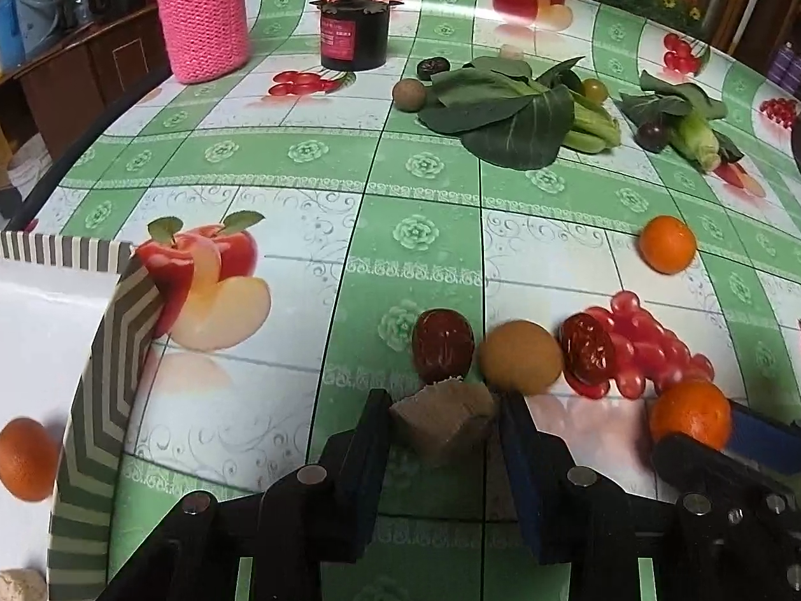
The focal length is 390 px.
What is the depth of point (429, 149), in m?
0.21
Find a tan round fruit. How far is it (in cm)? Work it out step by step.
Location: (517, 355)
Edges: (479, 349), (562, 364)
Apparent size = sqrt((562 - 479)**2 + (364 - 349)**2) = 84 px
Physical size ~ 2.8 cm
Distance from the camera = focal length * physical size / apparent size = 390 * 2.8 / 84 = 13.0 cm
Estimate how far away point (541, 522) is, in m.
0.07
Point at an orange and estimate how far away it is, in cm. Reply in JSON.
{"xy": [666, 240], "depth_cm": 16.9}
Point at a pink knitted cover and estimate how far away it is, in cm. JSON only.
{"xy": [202, 16], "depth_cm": 20.0}
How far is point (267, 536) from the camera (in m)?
0.06
